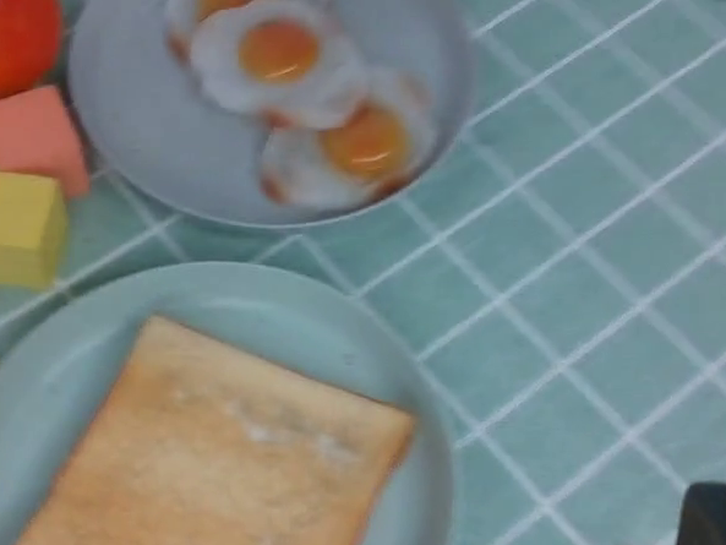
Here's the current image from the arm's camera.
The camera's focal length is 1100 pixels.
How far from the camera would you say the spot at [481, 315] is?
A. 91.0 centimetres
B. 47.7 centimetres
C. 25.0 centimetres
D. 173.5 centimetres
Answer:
B.
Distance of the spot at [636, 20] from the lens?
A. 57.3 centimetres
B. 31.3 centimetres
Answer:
A.
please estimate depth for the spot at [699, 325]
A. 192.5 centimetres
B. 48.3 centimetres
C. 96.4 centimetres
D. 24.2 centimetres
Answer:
B.
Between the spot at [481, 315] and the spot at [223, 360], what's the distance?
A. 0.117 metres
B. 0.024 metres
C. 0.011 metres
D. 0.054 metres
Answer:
A.
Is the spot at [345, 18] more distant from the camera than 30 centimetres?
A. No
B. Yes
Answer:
B.
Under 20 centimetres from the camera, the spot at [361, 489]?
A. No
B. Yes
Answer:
A.
